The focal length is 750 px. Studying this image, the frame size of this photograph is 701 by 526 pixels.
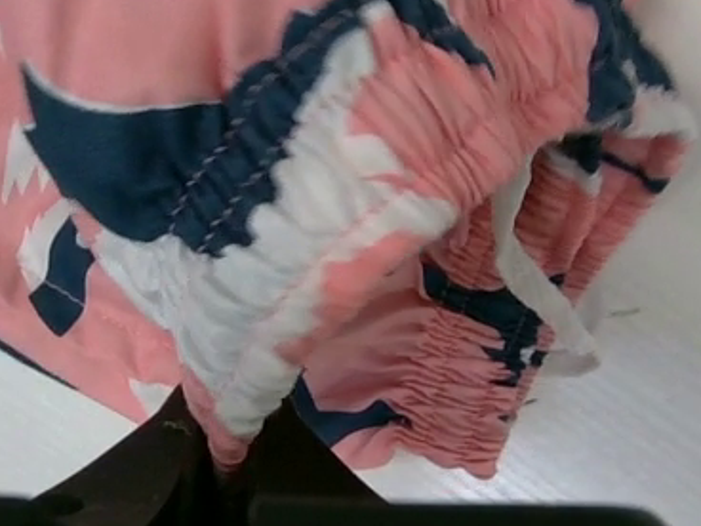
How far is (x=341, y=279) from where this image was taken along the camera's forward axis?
9.1 centimetres

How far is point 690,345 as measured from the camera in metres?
0.196

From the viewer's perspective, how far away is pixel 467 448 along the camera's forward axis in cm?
20.0

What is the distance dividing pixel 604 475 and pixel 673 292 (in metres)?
0.054

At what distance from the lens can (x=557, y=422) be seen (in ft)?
0.681

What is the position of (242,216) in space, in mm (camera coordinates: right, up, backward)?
(-13, 6, -92)

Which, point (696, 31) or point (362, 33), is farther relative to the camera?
point (696, 31)

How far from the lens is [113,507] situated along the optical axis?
0.072 metres

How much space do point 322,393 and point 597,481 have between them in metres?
0.079

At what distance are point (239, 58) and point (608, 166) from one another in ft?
0.345

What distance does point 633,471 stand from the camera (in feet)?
0.680

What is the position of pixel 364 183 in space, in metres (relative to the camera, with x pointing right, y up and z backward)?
(0.001, 0.009, -0.091)

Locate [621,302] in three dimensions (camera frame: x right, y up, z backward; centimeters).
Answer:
(6.8, -1.0, -19.6)

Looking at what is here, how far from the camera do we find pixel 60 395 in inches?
9.29

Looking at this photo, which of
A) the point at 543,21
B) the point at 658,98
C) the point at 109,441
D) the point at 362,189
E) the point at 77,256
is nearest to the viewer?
the point at 362,189

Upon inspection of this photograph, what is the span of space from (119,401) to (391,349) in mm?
85

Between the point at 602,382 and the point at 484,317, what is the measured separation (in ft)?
0.139

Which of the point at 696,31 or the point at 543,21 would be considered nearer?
the point at 543,21

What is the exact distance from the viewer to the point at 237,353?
0.095 metres

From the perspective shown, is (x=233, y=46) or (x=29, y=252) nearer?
(x=233, y=46)

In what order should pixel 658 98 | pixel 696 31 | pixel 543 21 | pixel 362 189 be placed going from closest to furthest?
pixel 362 189 < pixel 543 21 < pixel 658 98 < pixel 696 31

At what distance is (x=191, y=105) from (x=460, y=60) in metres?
0.036

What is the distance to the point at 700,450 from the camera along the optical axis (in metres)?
0.203
